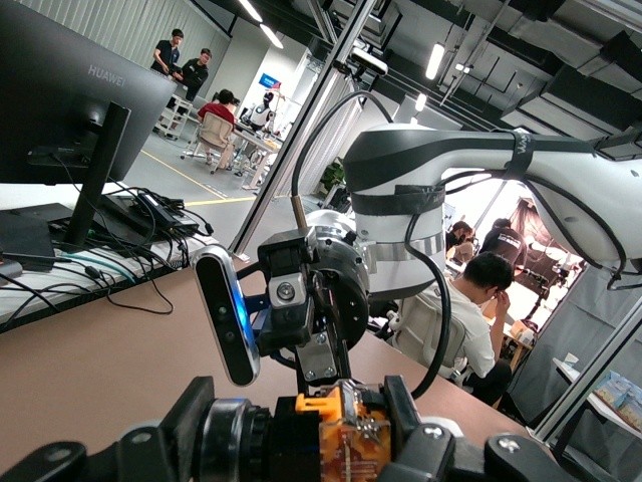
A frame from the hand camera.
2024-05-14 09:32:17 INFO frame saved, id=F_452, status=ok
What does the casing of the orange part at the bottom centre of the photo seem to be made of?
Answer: It seems to be made of translucent plastic.
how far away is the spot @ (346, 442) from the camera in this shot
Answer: approx. 12.7cm
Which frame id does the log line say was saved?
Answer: F_452
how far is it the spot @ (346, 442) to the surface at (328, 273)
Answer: approx. 22.5cm
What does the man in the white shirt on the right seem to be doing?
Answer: Sitting with a hand raised to his head
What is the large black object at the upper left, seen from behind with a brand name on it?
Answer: It is a computer monitor.
